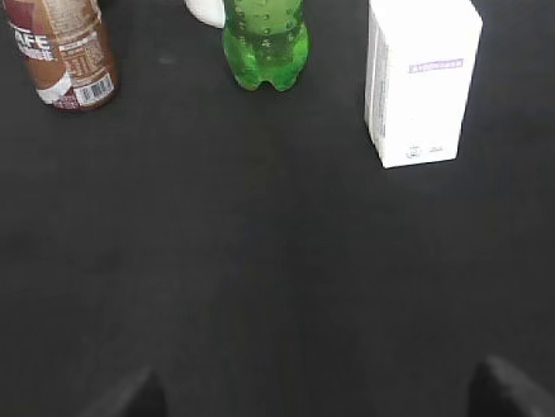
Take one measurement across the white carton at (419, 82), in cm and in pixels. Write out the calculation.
Actual size ≈ 5.8 cm
Edge pixels: (367, 79), (469, 85)
Apparent size = √((469 - 367)² + (85 - 79)²) = 102 px
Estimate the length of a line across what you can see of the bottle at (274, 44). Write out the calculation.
Actual size ≈ 5.5 cm
Edge pixels: (223, 44), (308, 44)
Apparent size = 308 - 223 = 85 px
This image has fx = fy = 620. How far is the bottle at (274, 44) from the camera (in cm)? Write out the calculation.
Distance = focal length × actual size / apparent size = 620 × 5.5 / 85 = 40.1 cm
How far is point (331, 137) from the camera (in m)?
0.388
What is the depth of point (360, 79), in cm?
42.2
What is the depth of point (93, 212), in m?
0.354
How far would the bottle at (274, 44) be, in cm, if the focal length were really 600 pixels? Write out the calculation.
Distance = focal length × actual size / apparent size = 600 × 5.5 / 85 = 38.8 cm
